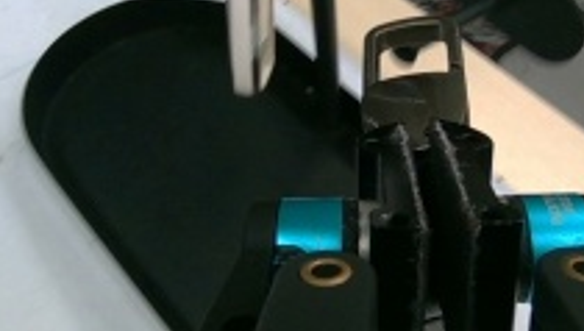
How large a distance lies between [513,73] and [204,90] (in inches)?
38.66

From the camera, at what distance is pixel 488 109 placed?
1.287ft

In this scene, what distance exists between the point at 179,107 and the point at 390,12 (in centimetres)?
17.8

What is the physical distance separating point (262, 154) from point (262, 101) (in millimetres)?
40

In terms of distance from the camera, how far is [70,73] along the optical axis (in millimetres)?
393

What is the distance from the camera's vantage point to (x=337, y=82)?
328 mm

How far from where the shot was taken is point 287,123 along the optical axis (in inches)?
14.49

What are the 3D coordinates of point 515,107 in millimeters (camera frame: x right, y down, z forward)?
(151, -39, 394)

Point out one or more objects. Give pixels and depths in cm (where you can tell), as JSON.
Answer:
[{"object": "metal clasp", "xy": [410, 54]}, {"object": "white fob", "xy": [248, 20], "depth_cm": 27.6}]

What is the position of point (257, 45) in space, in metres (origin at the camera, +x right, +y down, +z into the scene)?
(-0.016, -0.056, 0.285)

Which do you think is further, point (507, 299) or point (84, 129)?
point (84, 129)

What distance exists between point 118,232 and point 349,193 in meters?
0.126

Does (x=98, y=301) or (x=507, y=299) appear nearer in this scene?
(x=507, y=299)

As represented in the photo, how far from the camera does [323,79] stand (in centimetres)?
32.5

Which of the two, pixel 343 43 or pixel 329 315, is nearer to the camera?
pixel 329 315

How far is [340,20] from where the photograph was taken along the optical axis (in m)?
0.445

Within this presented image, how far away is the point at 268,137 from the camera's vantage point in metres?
0.363

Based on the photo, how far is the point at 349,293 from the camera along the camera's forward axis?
0.216 feet
